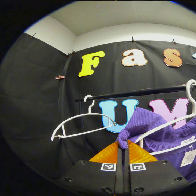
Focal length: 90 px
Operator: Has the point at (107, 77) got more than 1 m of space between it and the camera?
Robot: no
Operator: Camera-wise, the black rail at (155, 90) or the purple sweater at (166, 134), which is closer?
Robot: purple sweater
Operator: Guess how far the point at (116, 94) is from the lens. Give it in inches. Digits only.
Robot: 11
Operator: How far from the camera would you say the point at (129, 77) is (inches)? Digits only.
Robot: 27
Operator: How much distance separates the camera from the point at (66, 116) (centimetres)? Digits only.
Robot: 88
